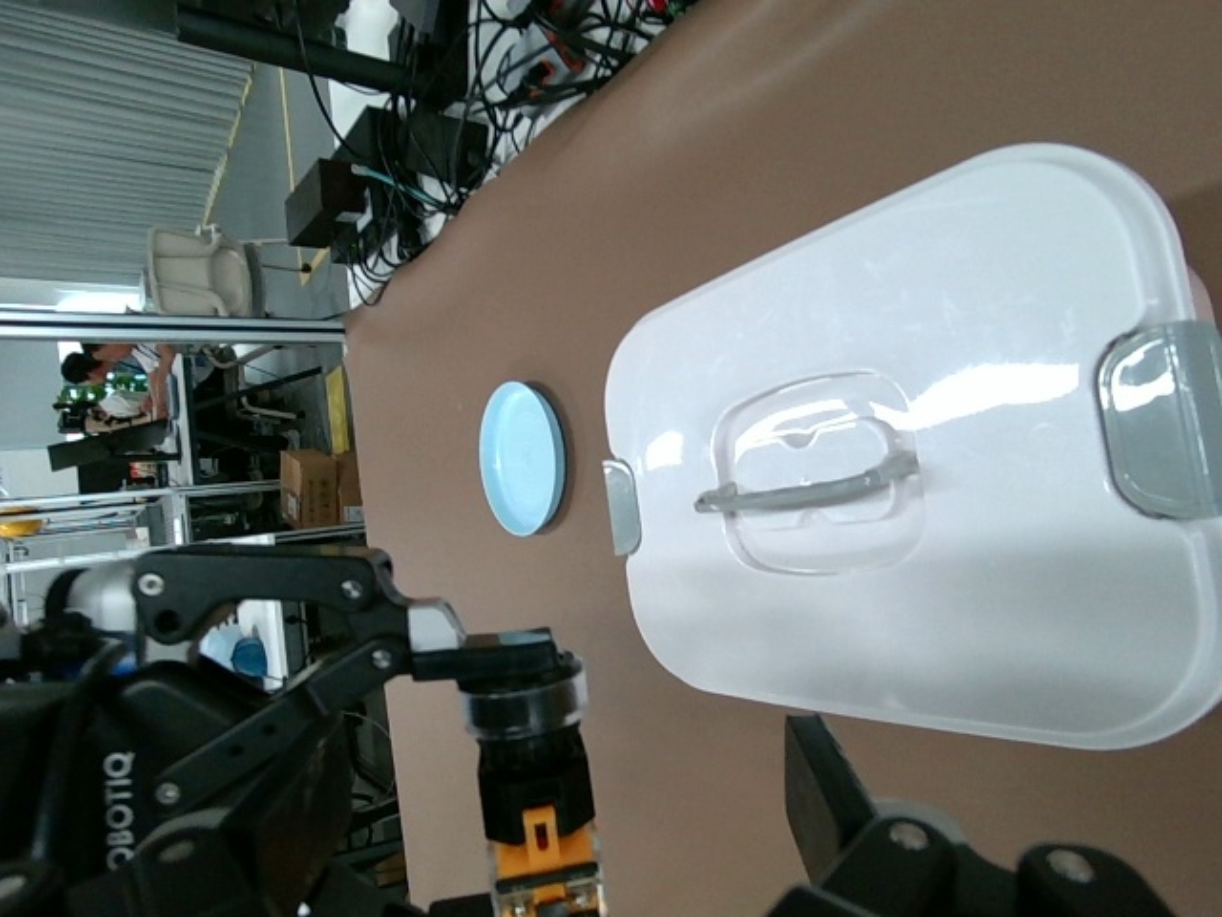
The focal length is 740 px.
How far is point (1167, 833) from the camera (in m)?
0.389
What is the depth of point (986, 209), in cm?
29.2
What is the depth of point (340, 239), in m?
1.284
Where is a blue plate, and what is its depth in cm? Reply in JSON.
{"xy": [520, 430], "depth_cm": 89.2}
